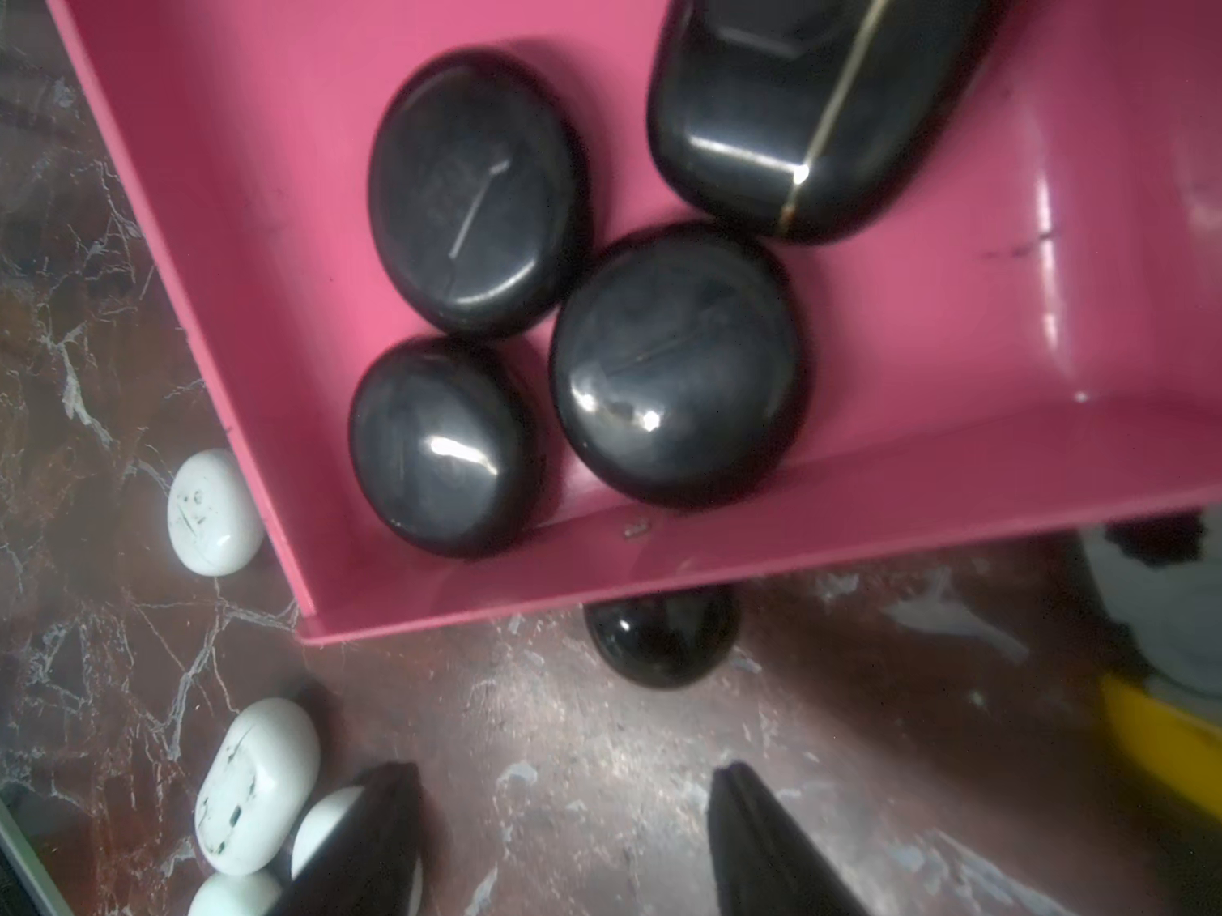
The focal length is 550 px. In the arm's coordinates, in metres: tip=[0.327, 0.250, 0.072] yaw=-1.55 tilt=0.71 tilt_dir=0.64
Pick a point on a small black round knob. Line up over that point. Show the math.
Small black round knob: at (662, 636)
Going straight down, the gripper lands at: (663, 697)
Gap right in the image ~ 0.016 m
Gap up in the image ~ 0.025 m
Image right, in the arm's axes = (cos(yaw), sin(yaw)) = (cos(-1.55), sin(-1.55)) = (0.021, -1.000)
Image up, in the arm's axes = (-sin(yaw), cos(yaw)) = (1.000, 0.021)
Move = gap right * image right + gap up * image up = 0.016 * (0.021, -1.000) + 0.025 * (1.000, 0.021) = (0.025, -0.015) m
Goal = tip + move = (0.327, 0.250) + (0.025, -0.015) = (0.352, 0.235) m
Length of the move = sqrt(0.025**2 + (-0.015)**2) = 0.029 m
Lined up to begin with (within 0.02 m)? 0.029 >= 0.02, so no
